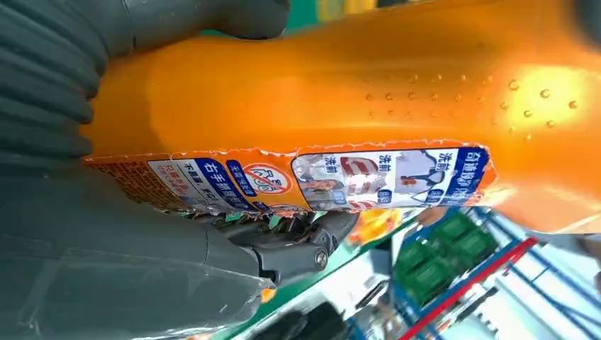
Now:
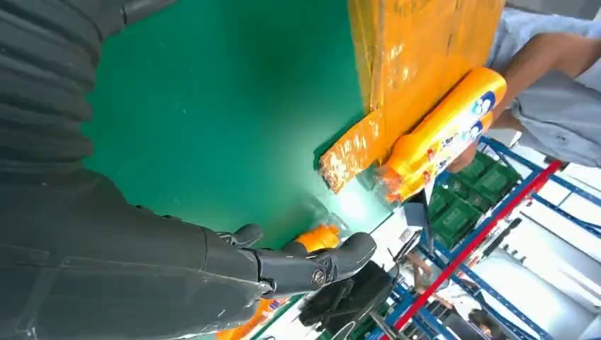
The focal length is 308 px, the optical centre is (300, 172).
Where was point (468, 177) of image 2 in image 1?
[448, 236]
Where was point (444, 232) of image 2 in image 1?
[417, 288]
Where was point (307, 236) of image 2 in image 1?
hidden
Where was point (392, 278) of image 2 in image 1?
[347, 327]
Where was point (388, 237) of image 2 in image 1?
[351, 281]
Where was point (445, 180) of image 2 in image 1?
[425, 236]
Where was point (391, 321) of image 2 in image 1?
out of view
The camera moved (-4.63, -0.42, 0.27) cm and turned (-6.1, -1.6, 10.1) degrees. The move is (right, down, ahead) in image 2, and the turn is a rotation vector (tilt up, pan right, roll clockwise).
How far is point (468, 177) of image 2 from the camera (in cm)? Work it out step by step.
Match in image 1: (448, 236)
Lens distortion: small
Without the rotation = (448, 236) rotated by (6.1, 1.6, -10.1) degrees = (463, 176)
Disparity in x = 463 - 468 = -5 px, too small to triangulate
Depth ≈ 292.4 cm
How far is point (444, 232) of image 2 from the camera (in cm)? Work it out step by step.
Match in image 1: (417, 288)
Lens distortion: small
Without the rotation = (417, 288) rotated by (6.1, 1.6, -10.1) degrees = (439, 231)
Disparity in x = 439 - 444 = -5 px, too small to triangulate
Depth ≈ 261.7 cm
